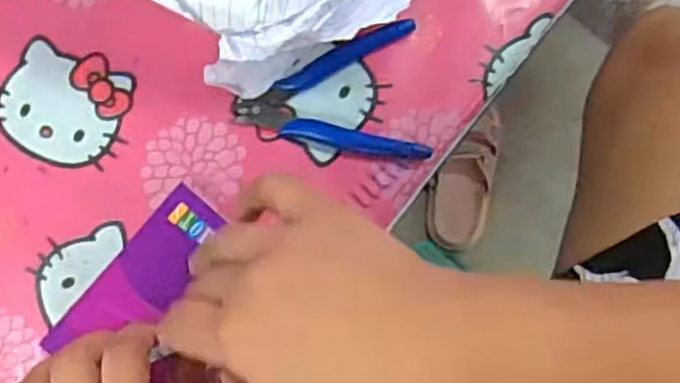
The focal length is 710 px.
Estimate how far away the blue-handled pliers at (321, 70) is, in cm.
44.0
